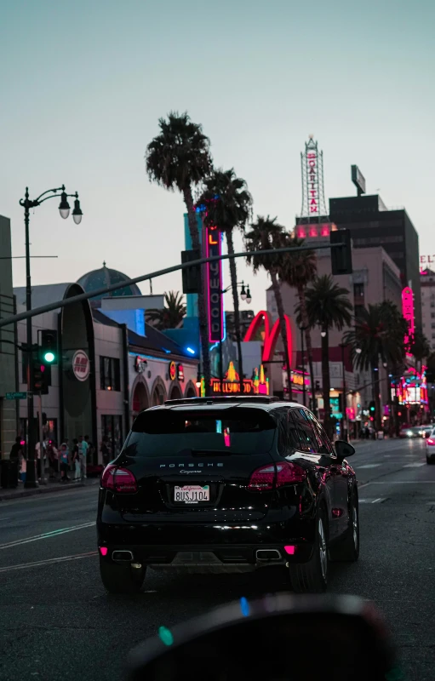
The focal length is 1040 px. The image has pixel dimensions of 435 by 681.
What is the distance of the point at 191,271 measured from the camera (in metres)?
27.0

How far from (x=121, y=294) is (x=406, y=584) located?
6480cm

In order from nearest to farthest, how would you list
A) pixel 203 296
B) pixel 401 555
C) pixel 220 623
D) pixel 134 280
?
pixel 220 623 → pixel 401 555 → pixel 134 280 → pixel 203 296

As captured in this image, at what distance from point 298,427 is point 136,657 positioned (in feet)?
25.5

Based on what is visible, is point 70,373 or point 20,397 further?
point 70,373

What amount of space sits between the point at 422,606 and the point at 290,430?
1.94m

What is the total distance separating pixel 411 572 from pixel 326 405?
67474mm

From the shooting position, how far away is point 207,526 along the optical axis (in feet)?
28.2

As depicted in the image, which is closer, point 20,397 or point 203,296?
point 20,397

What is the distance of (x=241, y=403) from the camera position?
9.61 metres

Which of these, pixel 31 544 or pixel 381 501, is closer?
pixel 31 544

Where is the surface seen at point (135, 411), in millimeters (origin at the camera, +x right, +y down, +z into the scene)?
(-4652, 4047, 59344)

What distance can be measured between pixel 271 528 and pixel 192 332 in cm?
6261

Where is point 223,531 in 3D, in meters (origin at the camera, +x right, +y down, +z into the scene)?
(0.05, 1.57, 8.58)

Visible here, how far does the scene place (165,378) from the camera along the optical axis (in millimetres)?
63188

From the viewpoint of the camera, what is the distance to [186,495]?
8.80 m

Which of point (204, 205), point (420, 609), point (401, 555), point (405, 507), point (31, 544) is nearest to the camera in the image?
point (420, 609)

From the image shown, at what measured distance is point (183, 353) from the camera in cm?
6981

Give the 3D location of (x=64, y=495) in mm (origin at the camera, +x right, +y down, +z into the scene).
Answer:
(-4656, 4694, 31672)

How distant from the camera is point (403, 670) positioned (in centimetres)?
636

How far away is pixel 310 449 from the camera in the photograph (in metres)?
10.1

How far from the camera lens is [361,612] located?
7.48ft

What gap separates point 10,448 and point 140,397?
58.5 ft
